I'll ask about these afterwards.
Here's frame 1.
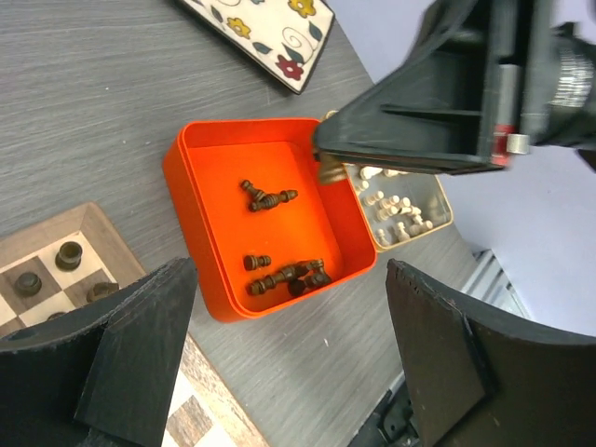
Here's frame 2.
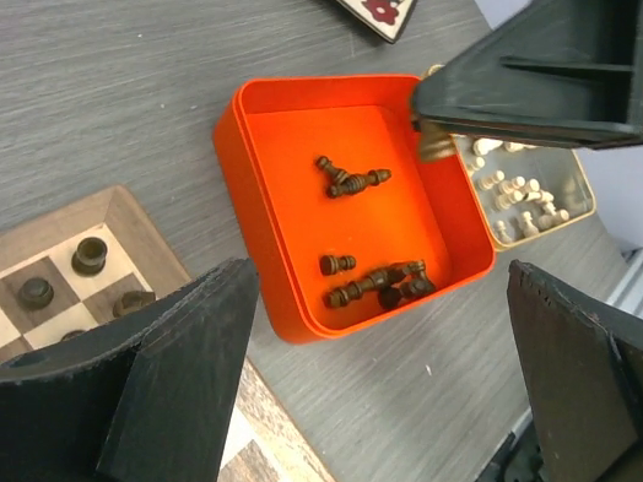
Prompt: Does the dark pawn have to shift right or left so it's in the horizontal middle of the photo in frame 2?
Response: right

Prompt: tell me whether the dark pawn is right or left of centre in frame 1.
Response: left

